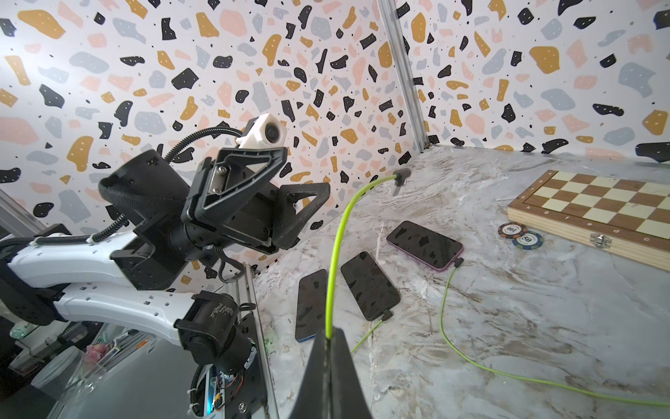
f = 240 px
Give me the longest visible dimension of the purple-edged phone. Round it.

~14 centimeters

